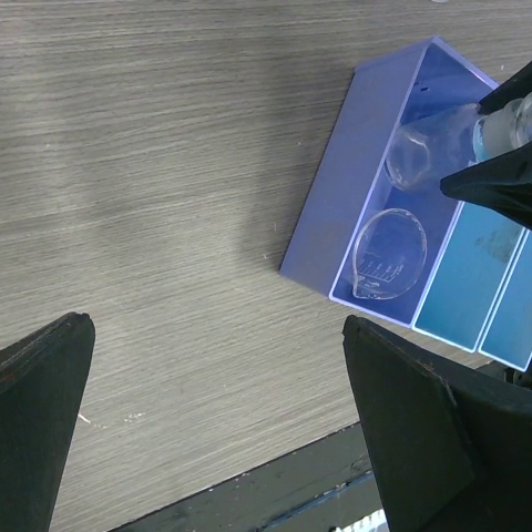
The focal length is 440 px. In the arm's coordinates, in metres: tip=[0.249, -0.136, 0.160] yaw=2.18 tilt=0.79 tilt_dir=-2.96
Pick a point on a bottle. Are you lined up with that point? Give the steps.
Bottle: pixel (448, 139)
Spot straight below the gripper: (129, 259)
Error right in the image: about 0.163 m
Error up in the image: about 0.075 m
Image right, in the arm's axes = (cos(yaw), sin(yaw)) = (cos(2.18), sin(2.18)) = (-0.572, 0.820)
Image up, in the arm's axes = (-sin(yaw), cos(yaw)) = (-0.820, -0.572)
Move = error right * image right + error up * image up = 0.163 * (-0.572, 0.820) + 0.075 * (-0.820, -0.572) = (-0.155, 0.091) m
Goal = tip + move = (0.249, -0.136) + (-0.155, 0.091) = (0.094, -0.045) m
Length of the move = sqrt((-0.155)^2 + 0.091^2) = 0.180 m
Lined up (within 0.02 m)? 0.180 >= 0.02, so no
